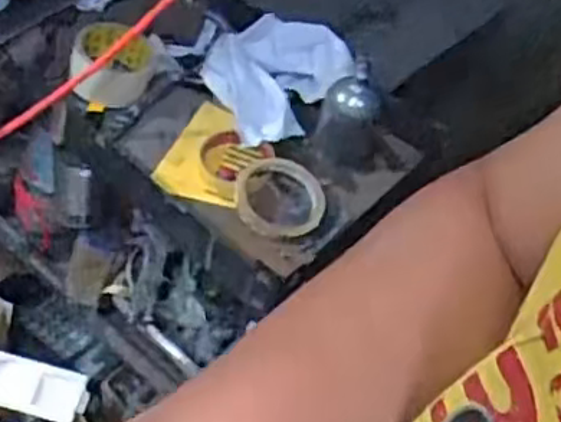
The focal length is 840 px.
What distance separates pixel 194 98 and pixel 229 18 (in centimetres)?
17.9

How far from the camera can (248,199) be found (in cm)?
86.4

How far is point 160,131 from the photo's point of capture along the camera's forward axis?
0.944 metres

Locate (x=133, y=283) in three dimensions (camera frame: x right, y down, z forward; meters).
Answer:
(-0.180, 0.088, 1.022)

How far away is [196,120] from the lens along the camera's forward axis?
3.094 feet

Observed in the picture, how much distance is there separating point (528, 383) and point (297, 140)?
663 mm

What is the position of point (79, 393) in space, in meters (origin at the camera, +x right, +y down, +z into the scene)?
(-0.284, 0.258, 1.186)

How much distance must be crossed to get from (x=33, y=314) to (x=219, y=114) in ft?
2.168

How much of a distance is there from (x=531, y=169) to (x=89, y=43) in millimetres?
637

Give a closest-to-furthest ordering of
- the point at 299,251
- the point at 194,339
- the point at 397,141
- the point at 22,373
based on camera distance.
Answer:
the point at 299,251
the point at 397,141
the point at 194,339
the point at 22,373

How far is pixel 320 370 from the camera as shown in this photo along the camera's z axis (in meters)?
0.323

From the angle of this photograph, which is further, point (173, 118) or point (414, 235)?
point (173, 118)

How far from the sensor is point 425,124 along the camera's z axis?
924 millimetres

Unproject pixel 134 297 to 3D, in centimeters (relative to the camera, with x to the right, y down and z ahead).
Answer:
(-17.1, 10.1, 97.8)

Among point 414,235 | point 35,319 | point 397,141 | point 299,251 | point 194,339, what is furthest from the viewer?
point 35,319

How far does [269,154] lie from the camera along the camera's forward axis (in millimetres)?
922

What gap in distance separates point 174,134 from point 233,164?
0.093 m

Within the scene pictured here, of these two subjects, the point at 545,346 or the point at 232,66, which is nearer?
the point at 545,346

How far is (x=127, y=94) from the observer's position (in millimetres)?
963

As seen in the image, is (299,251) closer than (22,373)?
Yes

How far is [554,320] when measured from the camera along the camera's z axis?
11.10 inches

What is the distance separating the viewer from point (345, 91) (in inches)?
34.87

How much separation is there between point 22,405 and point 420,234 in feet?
3.038
